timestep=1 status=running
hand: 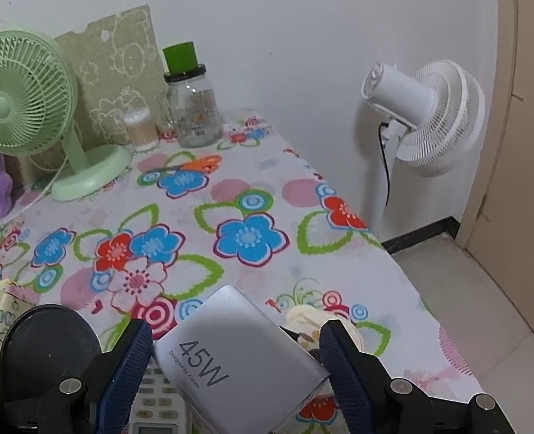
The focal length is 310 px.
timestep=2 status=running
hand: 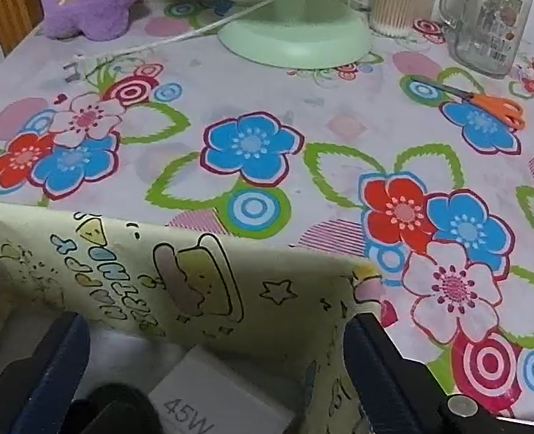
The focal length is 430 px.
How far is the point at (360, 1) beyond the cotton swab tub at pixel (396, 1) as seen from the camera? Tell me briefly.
Roughly 0.073 m farther from the camera.
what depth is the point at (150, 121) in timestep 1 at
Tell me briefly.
0.540 m, roughly.
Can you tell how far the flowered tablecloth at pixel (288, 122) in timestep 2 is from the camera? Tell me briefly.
Around 0.347 m.
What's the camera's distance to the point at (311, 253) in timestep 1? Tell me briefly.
0.311 m or so.
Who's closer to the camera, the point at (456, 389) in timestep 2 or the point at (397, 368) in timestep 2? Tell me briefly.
Going with the point at (397, 368) in timestep 2.
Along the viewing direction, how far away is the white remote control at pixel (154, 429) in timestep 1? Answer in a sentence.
The white remote control at pixel (154, 429) in timestep 1 sits about 0.166 m away.
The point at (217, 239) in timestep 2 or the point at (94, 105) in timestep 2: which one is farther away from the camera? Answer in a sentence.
The farther one is the point at (94, 105) in timestep 2.
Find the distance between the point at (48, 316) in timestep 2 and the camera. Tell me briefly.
Around 0.207 m.
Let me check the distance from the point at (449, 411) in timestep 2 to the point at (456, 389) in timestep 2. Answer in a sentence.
It comes to 0.162 m.
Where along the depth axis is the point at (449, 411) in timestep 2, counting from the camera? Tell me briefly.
Roughly 0.074 m from the viewpoint.
